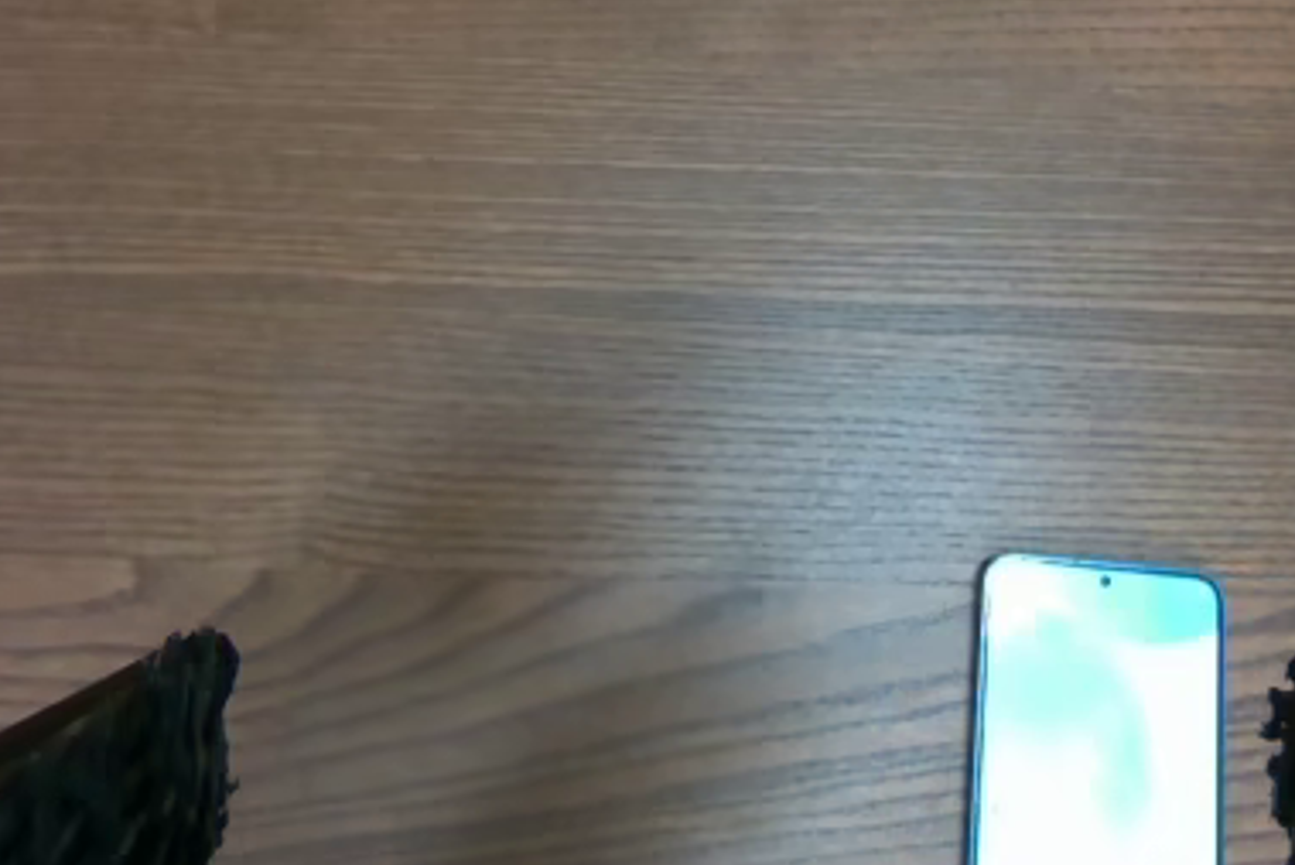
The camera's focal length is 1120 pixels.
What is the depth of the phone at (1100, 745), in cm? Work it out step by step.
Actual span ~ 7.5 cm
Endpoints: (975, 745), (1221, 745)
Apparent span = 1221 - 975 = 246 px
Depth = focal length * actual span / apparent span = 1120 * 7.5 / 246 = 34.1 cm
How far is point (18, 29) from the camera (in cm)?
36.3
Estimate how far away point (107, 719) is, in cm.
8.2
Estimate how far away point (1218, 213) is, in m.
0.38
